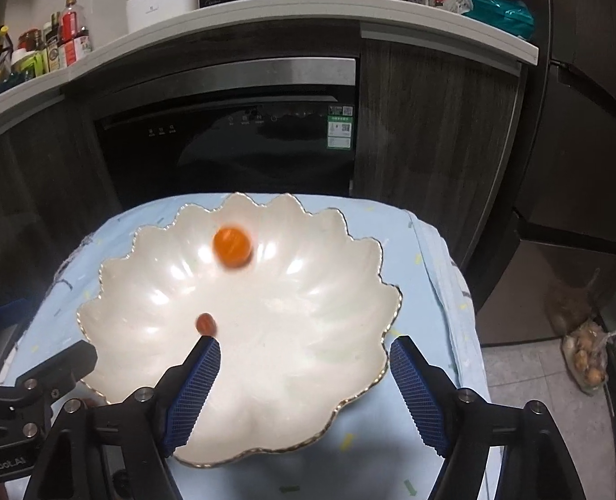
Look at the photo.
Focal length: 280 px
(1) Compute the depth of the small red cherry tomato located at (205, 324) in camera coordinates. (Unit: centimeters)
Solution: about 23.3 centimeters
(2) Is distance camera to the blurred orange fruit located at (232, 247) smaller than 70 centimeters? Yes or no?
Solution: yes
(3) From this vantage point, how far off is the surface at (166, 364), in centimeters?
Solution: about 21.4 centimeters
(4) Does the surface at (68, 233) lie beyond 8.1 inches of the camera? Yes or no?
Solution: yes
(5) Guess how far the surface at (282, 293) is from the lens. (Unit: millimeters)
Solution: about 283 millimeters
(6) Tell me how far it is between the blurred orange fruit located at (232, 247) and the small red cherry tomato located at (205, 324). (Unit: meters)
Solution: about 0.092 meters
